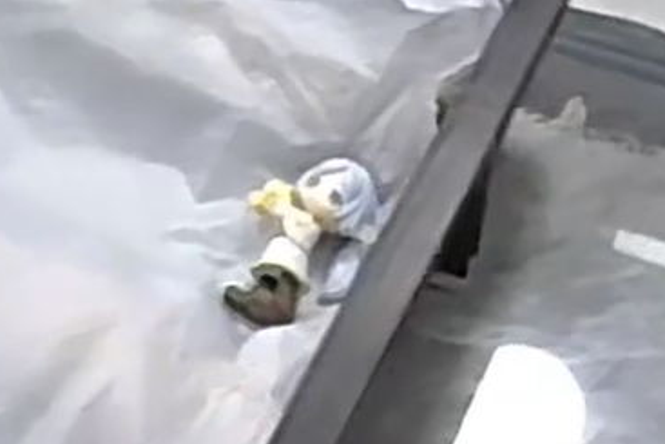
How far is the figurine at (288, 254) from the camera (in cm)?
48.0
